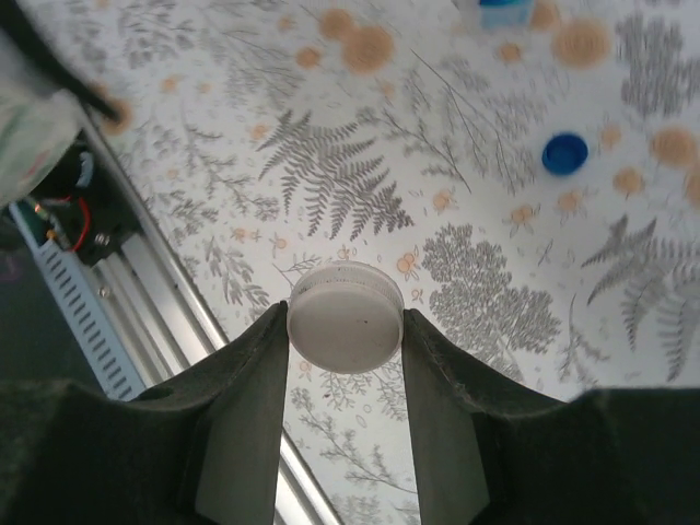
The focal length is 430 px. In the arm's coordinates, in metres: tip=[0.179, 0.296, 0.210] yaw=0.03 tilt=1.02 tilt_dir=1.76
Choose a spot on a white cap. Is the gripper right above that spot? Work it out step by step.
White cap: at (345, 329)
Spot straight below the gripper: (347, 316)
Error right in the image ≈ 0.002 m
Error up in the image ≈ -0.004 m
Image right, in the arm's axes = (cos(yaw), sin(yaw)) = (cos(0.03), sin(0.03)) = (1.000, 0.030)
Image up, in the arm's axes = (-sin(yaw), cos(yaw)) = (-0.030, 1.000)
Move = error right × image right + error up × image up = 0.002 × (1.000, 0.030) + (-0.004) × (-0.030, 1.000) = (0.002, -0.004) m
New position = tip + move = (0.179, 0.296) + (0.002, -0.004) = (0.181, 0.292) m
Distance to move = √(0.002² + (-0.004)²) = 0.004 m
Lined up (within 0.02 m)? 0.004 < 0.02, so yes
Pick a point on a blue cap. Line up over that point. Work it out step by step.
Blue cap: at (566, 153)
Spot straight below the gripper: (347, 316)
Error right in the image ≈ 0.117 m
Error up in the image ≈ 0.124 m
Image right, in the arm's axes = (cos(yaw), sin(yaw)) = (cos(0.03), sin(0.03)) = (1.000, 0.030)
Image up, in the arm's axes = (-sin(yaw), cos(yaw)) = (-0.030, 1.000)
Move = error right × image right + error up × image up = 0.117 × (1.000, 0.030) + 0.124 × (-0.030, 1.000) = (0.113, 0.128) m
New position = tip + move = (0.179, 0.296) + (0.113, 0.128) = (0.292, 0.424) m
Distance to move = √(0.113² + 0.128²) = 0.171 m
Lined up to begin with (within 0.02 m)? 0.171 ≥ 0.02, so no
